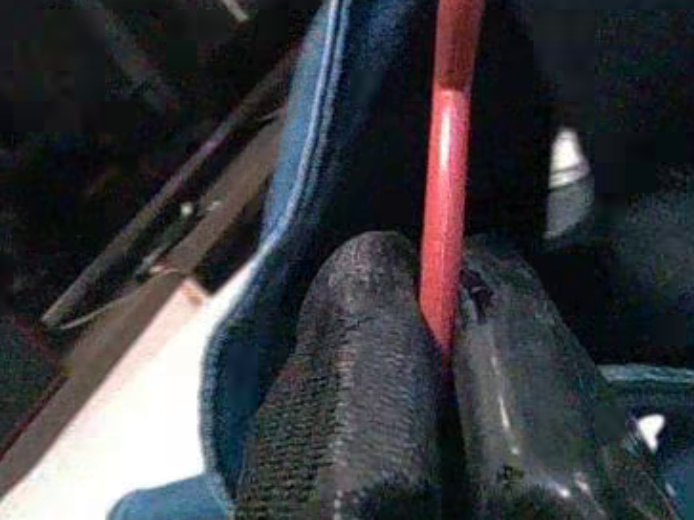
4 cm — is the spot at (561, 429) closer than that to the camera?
No.
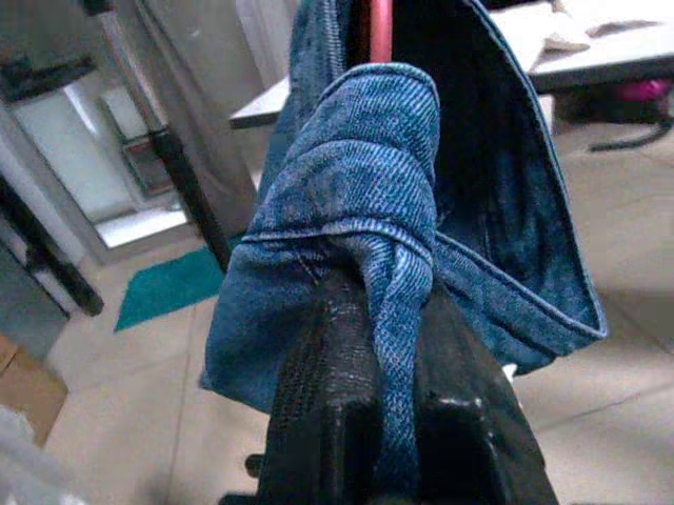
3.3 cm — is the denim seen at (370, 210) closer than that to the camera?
No.
